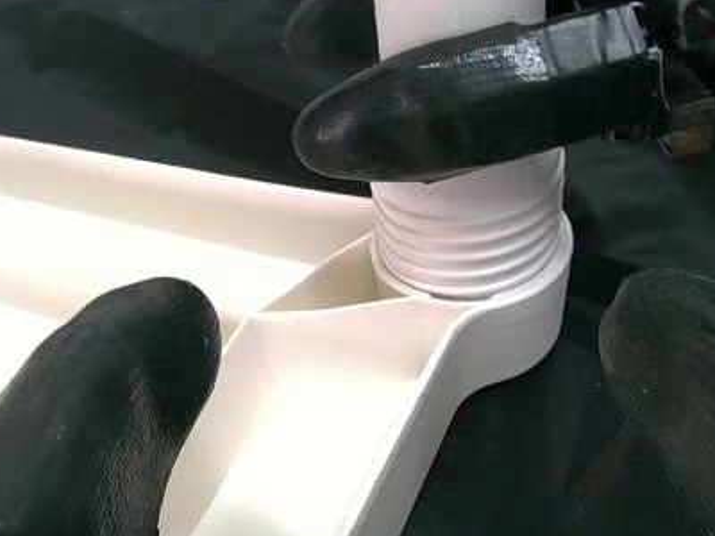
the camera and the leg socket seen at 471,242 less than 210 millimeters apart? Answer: yep
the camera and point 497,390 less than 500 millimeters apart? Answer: yep
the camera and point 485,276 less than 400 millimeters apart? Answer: yep
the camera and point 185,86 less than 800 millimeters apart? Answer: yep
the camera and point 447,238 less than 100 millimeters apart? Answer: nope
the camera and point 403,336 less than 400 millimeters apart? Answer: yep
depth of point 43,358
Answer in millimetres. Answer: The camera is 72 millimeters from point 43,358.
